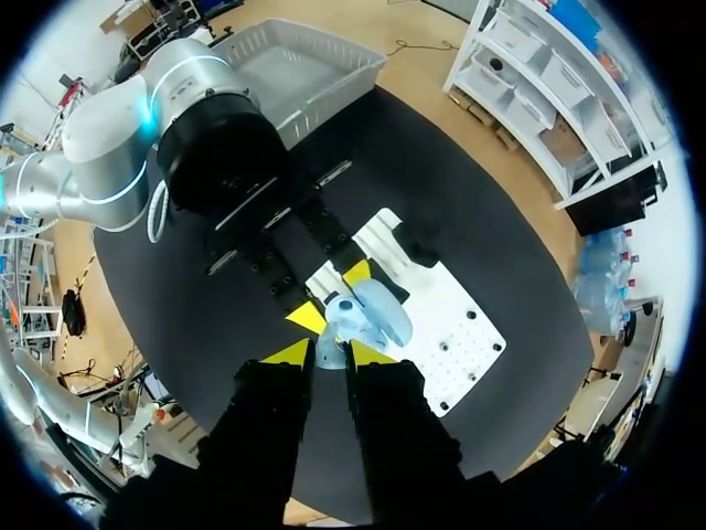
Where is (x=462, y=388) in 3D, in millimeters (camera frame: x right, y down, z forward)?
(189, 199, 278)

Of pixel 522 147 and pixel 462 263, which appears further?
pixel 522 147

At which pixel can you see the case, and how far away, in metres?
(375, 314), 0.130 metres

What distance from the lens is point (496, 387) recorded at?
0.282 meters

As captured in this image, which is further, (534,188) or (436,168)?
(534,188)

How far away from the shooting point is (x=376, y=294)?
131mm

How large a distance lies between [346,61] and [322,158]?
22.7cm

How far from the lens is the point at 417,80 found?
121.0 centimetres

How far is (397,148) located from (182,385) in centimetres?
53.2

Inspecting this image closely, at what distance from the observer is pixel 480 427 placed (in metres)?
0.272

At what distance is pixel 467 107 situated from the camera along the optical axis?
114.9 cm

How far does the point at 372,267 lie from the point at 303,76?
15.58 inches

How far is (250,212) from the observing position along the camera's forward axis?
0.146 m

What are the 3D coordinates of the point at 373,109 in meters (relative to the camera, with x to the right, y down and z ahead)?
(0.059, -0.255, 0.341)

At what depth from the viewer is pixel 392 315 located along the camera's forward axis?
124 mm

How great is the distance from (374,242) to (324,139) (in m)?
0.181

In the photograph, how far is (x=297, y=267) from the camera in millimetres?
308

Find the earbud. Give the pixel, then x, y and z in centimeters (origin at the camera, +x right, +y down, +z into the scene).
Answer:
[330, 354], at (-0.4, 4.4, 10.0)

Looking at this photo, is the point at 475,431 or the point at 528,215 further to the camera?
the point at 528,215
